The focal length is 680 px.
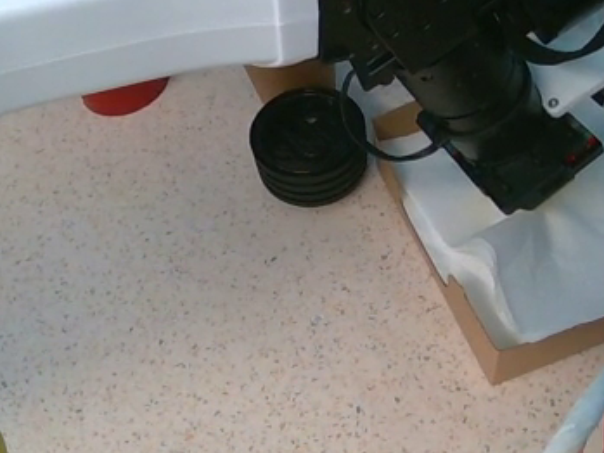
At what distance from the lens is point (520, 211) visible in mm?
472

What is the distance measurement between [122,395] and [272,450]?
0.119 m

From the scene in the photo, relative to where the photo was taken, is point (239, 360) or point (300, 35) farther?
point (239, 360)

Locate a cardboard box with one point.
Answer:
(488, 353)

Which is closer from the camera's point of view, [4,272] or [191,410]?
[191,410]

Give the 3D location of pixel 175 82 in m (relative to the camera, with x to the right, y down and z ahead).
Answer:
(-0.124, -0.142, 0.661)

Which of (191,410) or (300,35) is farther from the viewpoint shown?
(191,410)

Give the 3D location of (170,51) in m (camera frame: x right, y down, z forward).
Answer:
(-0.052, -0.069, 0.266)

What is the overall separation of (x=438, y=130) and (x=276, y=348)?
0.665 ft

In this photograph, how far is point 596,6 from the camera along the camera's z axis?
0.994 feet

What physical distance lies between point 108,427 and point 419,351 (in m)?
0.223

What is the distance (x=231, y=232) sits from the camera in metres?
0.550

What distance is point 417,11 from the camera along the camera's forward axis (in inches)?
10.75

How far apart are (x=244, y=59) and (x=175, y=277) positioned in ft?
0.949

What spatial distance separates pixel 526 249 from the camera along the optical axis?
456mm

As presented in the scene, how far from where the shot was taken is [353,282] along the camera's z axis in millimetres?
506

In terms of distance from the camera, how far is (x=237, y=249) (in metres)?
0.539

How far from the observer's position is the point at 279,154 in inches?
20.83
